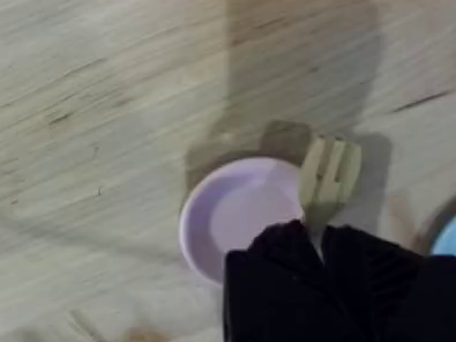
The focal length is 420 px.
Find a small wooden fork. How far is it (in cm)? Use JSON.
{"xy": [330, 169], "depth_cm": 19.6}
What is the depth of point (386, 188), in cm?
23.0
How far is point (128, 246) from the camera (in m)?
0.227
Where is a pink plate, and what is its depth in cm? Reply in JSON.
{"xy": [243, 200], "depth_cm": 21.8}
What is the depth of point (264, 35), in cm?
18.9
